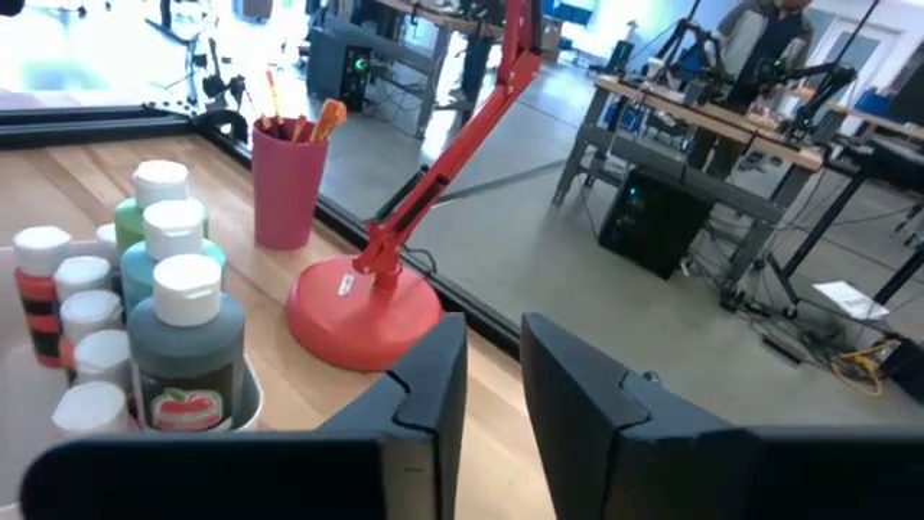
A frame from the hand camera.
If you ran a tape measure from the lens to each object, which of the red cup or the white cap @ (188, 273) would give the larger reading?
The red cup

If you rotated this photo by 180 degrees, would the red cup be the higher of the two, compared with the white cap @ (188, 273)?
No

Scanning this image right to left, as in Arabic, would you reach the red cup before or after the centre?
After

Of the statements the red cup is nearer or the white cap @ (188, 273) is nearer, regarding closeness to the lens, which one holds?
The white cap is nearer

